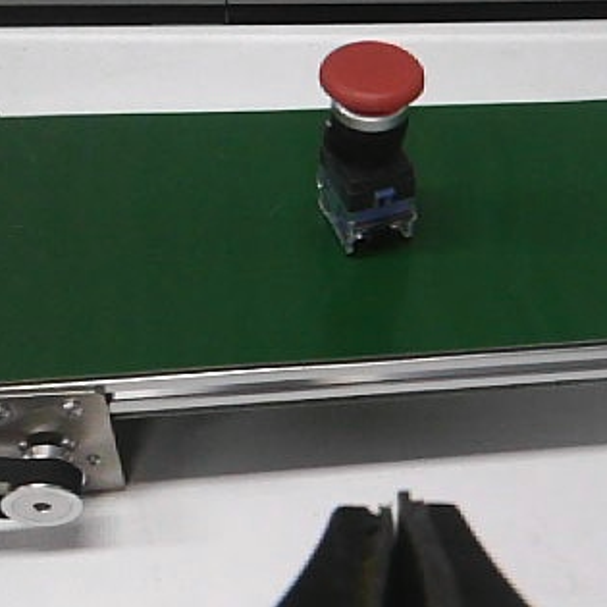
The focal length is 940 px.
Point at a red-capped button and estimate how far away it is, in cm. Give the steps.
Pixel: (369, 76)
Opposite edges: (320, 79), (422, 79)
Apparent size = 422 - 320 = 102 px
Actual size ≈ 3.6 cm
Distance from the camera = focal length × actual size / apparent size = 940 × 3.6 / 102 = 33.2 cm
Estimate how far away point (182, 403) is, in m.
0.352
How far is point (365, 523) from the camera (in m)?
0.113
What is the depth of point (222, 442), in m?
0.407
